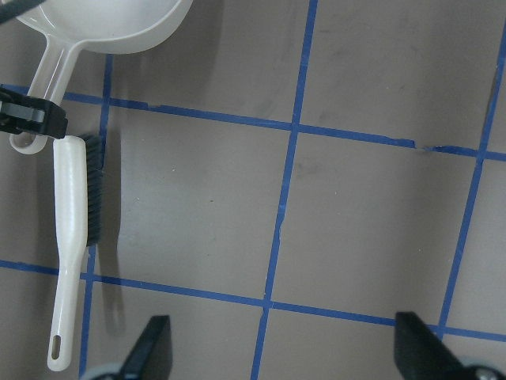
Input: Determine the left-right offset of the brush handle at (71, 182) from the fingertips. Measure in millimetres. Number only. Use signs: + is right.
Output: -227
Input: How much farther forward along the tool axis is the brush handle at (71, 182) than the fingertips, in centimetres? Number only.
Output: 27.3
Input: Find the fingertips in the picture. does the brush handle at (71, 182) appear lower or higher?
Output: higher
